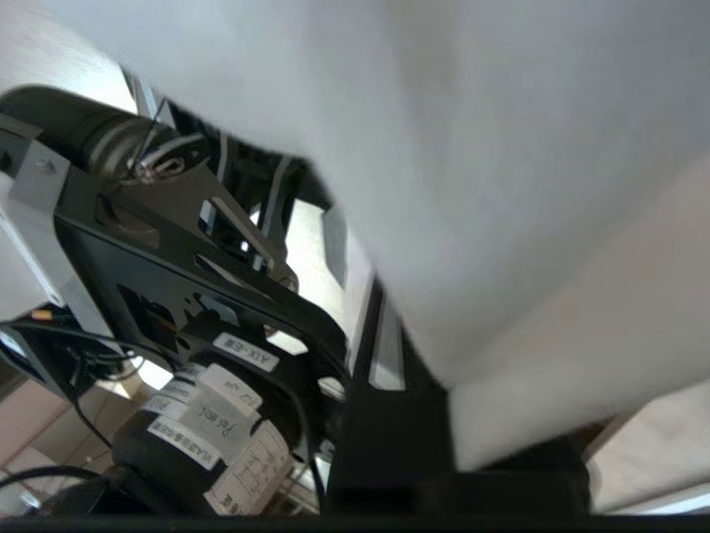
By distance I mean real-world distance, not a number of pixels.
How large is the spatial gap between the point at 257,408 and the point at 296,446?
3.9 cm

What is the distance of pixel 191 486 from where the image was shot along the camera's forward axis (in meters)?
0.243

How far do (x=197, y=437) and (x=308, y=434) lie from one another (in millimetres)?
63

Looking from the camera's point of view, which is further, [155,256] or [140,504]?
[155,256]

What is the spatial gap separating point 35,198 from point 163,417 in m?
0.199

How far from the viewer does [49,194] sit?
353 millimetres

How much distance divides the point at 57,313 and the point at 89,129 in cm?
17.1

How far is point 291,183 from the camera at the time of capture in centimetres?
75.0

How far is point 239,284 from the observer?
0.936 feet

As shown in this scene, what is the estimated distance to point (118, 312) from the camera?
0.371 m

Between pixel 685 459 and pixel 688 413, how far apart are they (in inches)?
2.08

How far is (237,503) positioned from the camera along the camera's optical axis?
25.0 cm

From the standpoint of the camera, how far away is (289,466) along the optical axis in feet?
0.922

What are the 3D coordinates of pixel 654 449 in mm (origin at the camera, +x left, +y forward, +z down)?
(-222, 335, 136)

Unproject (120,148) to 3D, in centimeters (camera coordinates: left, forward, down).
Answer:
(20.5, 43.7, -10.4)

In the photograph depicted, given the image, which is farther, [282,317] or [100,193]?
[100,193]

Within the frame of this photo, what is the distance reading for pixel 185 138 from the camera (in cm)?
38.5

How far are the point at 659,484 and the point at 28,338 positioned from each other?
562 millimetres

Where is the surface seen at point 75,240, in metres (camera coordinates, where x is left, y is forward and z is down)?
(0.188, 0.339, -0.018)

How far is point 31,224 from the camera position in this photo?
1.164ft

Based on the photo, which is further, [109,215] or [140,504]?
[109,215]
